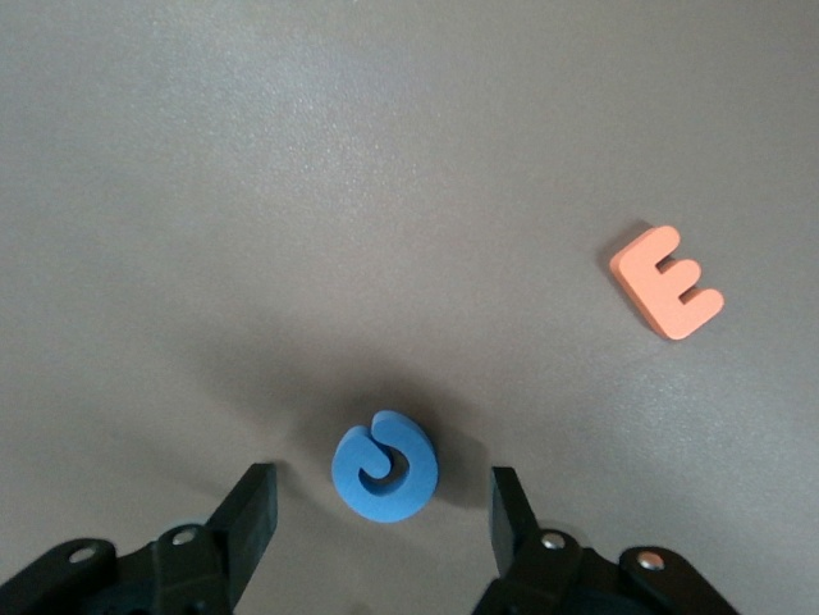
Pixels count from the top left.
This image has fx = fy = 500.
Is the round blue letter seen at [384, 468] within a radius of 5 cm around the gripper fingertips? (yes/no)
yes
